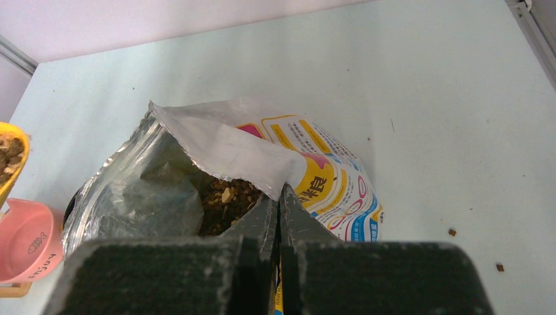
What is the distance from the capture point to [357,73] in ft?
1.72

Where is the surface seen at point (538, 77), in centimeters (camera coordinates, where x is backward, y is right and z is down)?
(-44.7, 41.3, -13.0)

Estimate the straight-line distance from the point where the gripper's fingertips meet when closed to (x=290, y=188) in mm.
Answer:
15

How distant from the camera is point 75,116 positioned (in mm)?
635

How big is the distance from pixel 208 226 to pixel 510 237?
0.38 m

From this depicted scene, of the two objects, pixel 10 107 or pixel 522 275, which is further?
pixel 10 107

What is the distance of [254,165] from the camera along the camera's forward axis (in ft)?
0.47

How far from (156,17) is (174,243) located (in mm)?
738

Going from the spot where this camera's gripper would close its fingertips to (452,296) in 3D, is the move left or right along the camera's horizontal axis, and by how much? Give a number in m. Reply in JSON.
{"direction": "right", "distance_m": 0.020}

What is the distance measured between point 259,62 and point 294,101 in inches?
5.26

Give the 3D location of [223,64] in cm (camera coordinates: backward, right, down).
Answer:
(-60.7, -12.2, -20.3)

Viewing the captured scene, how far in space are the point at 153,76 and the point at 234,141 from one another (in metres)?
0.57

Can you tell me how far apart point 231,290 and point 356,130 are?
46.4 centimetres

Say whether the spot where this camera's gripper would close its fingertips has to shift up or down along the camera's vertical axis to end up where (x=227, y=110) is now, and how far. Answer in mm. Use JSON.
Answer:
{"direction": "up", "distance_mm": 54}

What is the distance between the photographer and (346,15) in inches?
23.43

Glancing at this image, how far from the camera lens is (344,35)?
0.57 metres

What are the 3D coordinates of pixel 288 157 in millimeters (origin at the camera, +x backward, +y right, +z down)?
(-154, 4, -1)

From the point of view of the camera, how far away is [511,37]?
489 mm

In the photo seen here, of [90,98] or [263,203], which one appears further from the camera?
[90,98]

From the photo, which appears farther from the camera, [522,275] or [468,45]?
[468,45]

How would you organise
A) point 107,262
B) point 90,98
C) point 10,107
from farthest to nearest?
point 10,107 > point 90,98 > point 107,262

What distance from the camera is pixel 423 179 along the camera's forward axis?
414 mm

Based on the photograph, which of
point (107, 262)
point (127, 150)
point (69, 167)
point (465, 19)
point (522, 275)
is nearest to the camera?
point (107, 262)

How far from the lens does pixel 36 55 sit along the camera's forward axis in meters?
0.74

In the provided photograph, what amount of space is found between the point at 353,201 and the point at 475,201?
0.27 metres

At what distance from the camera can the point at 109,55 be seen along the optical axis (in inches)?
27.88

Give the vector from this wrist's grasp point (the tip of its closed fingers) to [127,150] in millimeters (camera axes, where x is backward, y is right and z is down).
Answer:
(-56, -111, -23)
